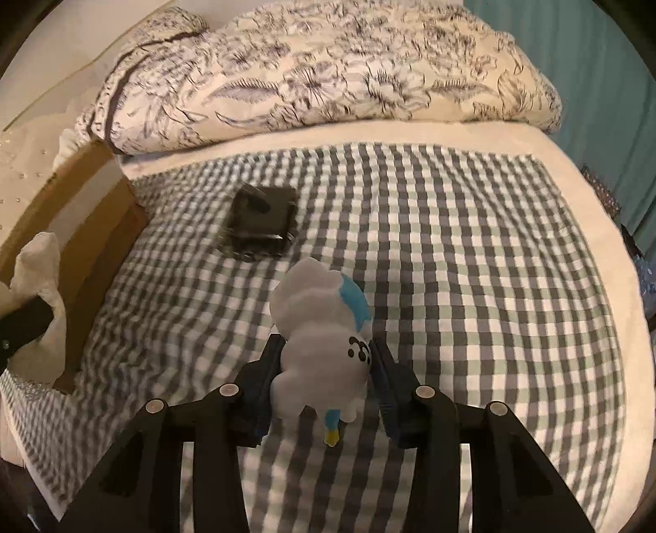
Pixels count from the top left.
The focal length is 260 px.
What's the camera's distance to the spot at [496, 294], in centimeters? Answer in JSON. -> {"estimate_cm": 16.3}
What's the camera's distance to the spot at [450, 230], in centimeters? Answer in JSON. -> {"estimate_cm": 20.5}
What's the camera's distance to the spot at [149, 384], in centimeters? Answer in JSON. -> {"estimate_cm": 15.5}
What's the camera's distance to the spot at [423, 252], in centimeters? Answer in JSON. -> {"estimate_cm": 19.8}
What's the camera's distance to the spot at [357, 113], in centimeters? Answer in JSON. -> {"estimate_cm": 34.9}
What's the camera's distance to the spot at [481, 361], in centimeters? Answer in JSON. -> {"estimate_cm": 13.8}
